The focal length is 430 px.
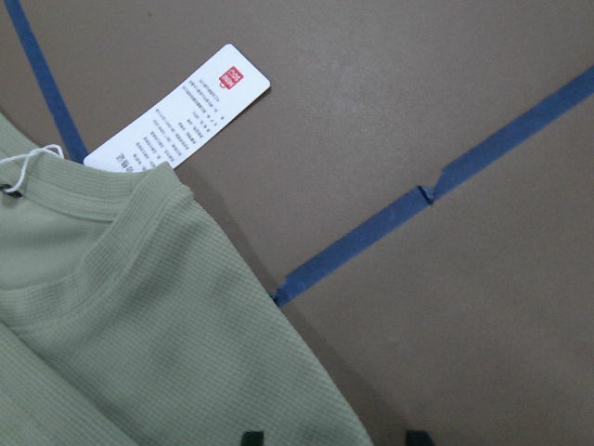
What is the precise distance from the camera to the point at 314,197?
190 mm

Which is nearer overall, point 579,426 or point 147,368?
point 579,426

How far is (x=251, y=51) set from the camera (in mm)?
227

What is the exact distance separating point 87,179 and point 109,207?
0.072 feet

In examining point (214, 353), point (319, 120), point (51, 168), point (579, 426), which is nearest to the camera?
point (579, 426)

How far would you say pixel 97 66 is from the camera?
25.1 centimetres

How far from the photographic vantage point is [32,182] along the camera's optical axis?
0.763 feet

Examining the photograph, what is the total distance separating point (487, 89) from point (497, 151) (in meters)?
0.031

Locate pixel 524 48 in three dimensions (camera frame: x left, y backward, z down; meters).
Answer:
(-0.101, -0.190, -0.077)

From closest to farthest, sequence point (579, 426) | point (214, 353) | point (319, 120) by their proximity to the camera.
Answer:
point (579, 426)
point (214, 353)
point (319, 120)

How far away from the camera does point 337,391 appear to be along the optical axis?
15.9 cm

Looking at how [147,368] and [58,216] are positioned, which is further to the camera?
[58,216]

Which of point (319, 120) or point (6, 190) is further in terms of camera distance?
point (6, 190)

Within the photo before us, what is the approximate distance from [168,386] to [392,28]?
0.634 feet

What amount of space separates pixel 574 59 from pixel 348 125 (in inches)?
3.94

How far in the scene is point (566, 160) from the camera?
0.558 feet

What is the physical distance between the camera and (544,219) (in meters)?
0.165

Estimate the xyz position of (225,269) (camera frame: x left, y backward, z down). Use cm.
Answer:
(3.2, -18.8, 2.1)

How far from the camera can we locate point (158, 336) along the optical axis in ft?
0.606

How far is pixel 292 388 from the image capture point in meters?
0.163

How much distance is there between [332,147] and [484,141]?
64 millimetres

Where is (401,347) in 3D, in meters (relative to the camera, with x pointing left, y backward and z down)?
(-0.038, -0.159, 0.046)

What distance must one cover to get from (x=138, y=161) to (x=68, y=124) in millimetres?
57
